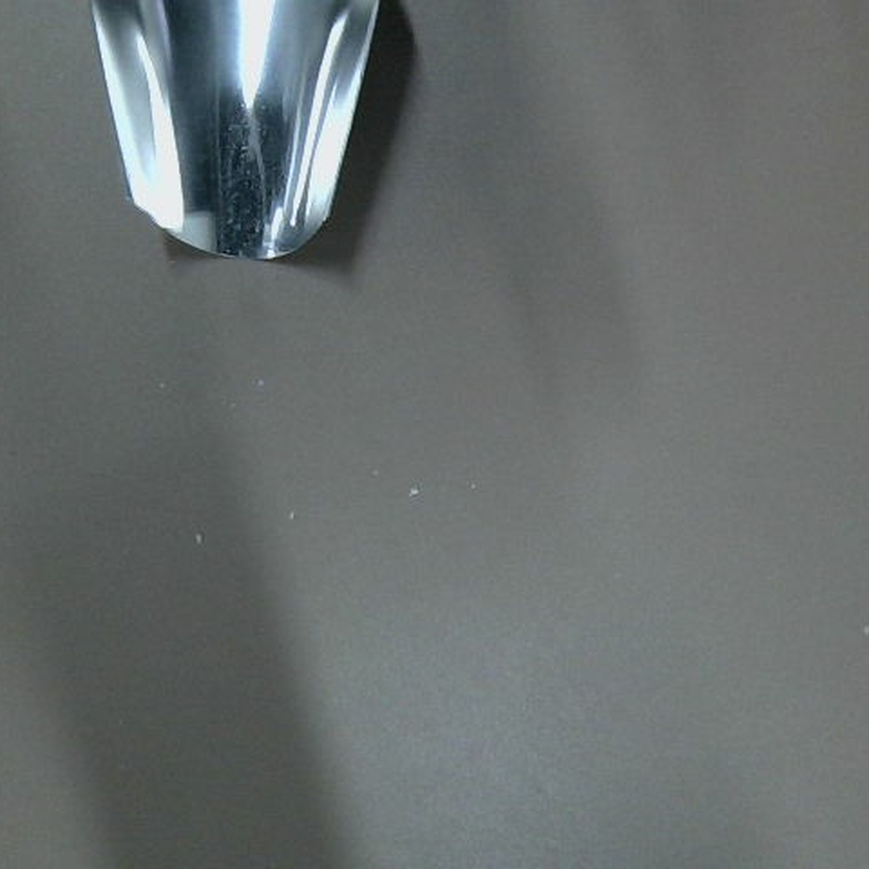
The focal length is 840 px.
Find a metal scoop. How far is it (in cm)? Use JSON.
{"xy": [241, 116], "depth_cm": 28.6}
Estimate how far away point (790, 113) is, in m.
0.310
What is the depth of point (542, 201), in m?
0.310
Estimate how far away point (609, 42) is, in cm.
30.7
